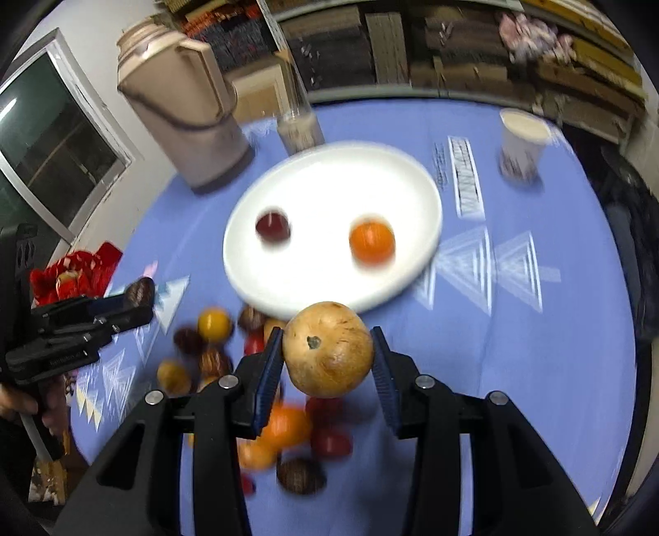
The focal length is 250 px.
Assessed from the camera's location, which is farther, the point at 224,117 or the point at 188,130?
the point at 224,117

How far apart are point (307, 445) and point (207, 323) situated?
15.6cm

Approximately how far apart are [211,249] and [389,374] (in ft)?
1.109

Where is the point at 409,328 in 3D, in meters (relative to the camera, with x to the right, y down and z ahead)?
(0.076, 0.052, 0.217)

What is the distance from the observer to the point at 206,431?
0.167 feet

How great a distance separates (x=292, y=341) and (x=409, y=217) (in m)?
0.215

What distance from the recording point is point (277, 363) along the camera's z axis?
101 mm

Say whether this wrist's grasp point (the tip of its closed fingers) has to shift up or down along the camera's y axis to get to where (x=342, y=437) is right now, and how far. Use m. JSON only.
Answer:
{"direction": "down", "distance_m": 0.093}

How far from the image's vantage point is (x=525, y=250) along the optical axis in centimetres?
21.3

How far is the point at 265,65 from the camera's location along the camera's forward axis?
93.4cm

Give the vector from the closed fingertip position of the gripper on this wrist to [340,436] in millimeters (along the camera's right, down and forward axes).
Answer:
(10, 92, 38)

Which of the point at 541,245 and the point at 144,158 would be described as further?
the point at 144,158

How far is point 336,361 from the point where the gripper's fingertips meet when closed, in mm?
35

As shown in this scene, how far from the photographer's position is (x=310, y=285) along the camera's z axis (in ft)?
0.861

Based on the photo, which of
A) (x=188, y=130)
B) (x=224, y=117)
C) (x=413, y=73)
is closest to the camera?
(x=188, y=130)

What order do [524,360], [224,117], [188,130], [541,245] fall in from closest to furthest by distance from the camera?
1. [524,360]
2. [541,245]
3. [188,130]
4. [224,117]

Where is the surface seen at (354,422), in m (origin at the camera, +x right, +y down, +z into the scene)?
(0.024, 0.128, 0.188)

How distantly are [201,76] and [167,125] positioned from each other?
9.7 centimetres

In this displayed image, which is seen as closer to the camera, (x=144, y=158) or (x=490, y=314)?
(x=490, y=314)

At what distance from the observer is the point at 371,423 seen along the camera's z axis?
0.601ft

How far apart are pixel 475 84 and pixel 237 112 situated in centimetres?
126.0

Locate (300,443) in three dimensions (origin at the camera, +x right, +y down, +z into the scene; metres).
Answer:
(-0.019, 0.135, 0.165)

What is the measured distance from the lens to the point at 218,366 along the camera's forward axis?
228mm

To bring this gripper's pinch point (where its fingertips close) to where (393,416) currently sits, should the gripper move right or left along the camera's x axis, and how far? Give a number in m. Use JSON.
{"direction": "right", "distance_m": 0.020}

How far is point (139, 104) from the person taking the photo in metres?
0.257

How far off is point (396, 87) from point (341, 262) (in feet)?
3.815

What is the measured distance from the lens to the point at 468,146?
316 mm
